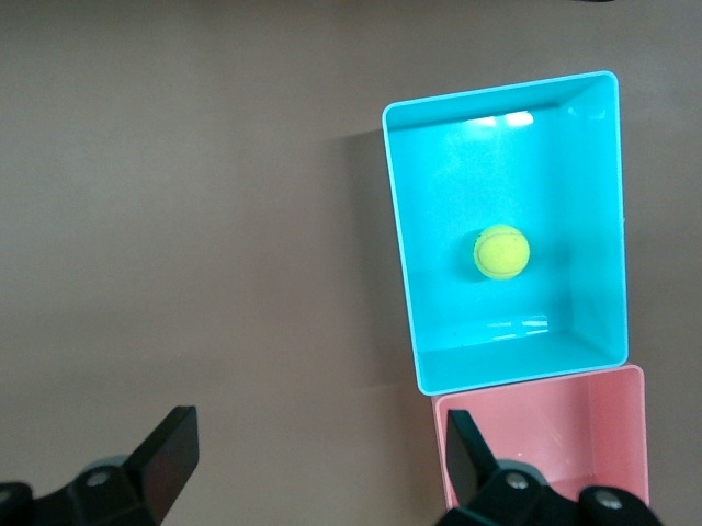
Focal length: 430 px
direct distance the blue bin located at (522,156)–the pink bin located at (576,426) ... 38.2 cm
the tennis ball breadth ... 6.2 cm
